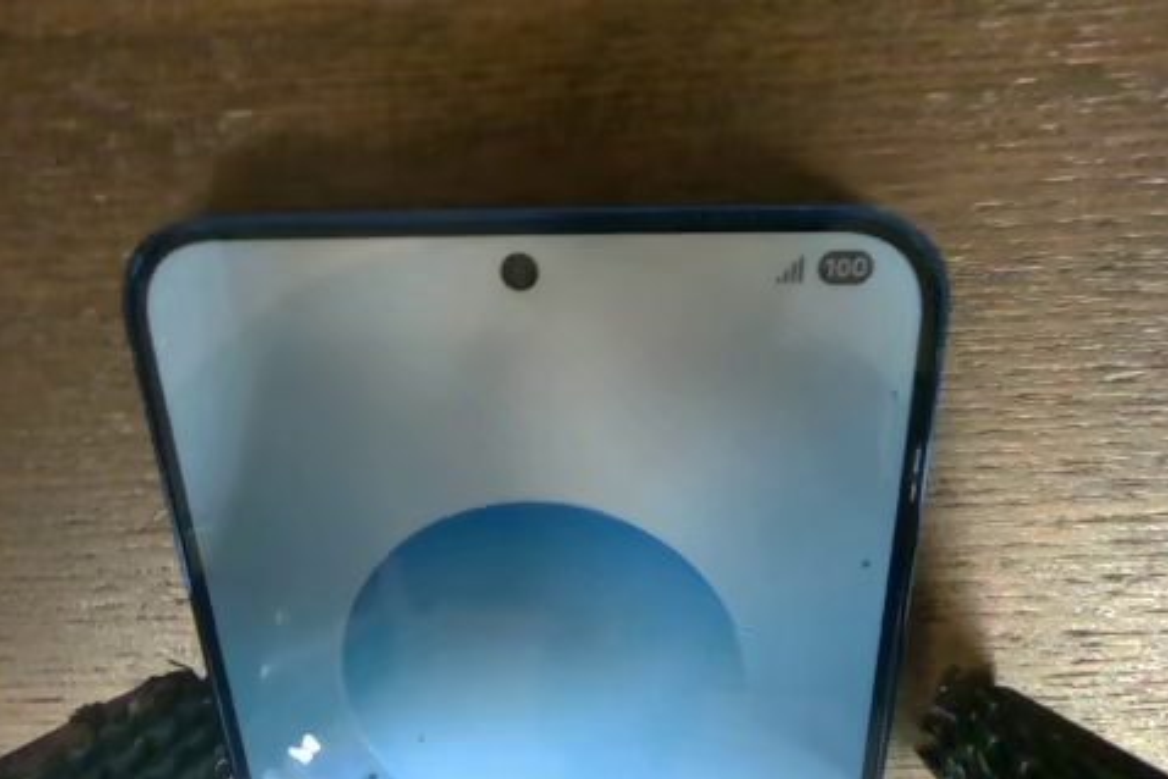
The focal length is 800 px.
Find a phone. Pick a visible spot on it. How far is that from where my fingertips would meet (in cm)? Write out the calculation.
Where the fingertips would meet: at (596, 722), depth ≈ 9.5 cm
Phone: at (541, 428), depth ≈ 8.0 cm
Forward = object depth - fingertip depth = 8.0 - 9.5 = -1.5 cm
Right of the fingertips ≈ -0.5 cm
Down from the fingertips ≈ -3.5 cm
Distance = sqrt(forward^2 + right^2 + down^2) = sqrt((-1.5)^2 + (-0.5)^2 + (-3.5)^2) = 3.8 cm
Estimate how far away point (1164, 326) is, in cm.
8.1
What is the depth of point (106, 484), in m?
0.093
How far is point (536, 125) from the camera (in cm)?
7.7
